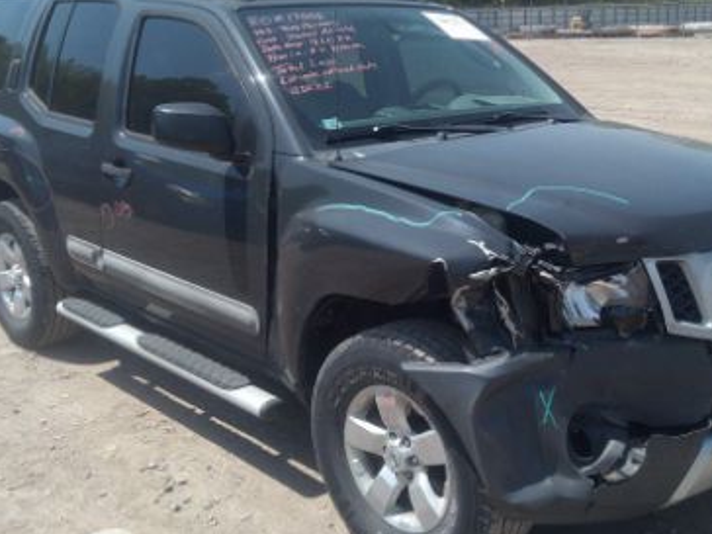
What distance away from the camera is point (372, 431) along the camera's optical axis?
11.5 ft

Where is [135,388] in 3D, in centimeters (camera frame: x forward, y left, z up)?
(543, 117, -64)

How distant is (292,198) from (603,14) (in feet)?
214

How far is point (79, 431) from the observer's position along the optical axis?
4.91 meters

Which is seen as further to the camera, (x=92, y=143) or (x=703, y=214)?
(x=92, y=143)

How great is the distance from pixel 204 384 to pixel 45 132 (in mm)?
1889

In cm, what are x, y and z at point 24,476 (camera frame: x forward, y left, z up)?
(447, 145, -92)

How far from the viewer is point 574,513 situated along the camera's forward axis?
9.88 ft

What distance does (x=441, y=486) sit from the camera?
341 cm

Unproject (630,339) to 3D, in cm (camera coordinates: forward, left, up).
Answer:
(307, -83, -22)

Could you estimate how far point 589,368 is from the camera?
9.87 feet

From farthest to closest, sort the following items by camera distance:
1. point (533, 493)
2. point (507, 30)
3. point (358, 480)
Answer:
1. point (507, 30)
2. point (358, 480)
3. point (533, 493)

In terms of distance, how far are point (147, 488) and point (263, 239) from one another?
1219mm

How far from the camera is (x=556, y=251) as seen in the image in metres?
3.11

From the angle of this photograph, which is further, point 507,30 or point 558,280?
point 507,30

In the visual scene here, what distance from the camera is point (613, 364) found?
9.92 feet

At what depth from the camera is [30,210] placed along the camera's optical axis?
5504mm

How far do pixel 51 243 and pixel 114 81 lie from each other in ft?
3.53

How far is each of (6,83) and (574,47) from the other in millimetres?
39450

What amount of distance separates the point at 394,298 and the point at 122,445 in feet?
6.51

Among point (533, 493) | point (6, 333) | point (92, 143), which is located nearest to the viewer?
point (533, 493)

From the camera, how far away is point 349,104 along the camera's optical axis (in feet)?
13.7

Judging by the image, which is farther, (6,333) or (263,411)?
(6,333)
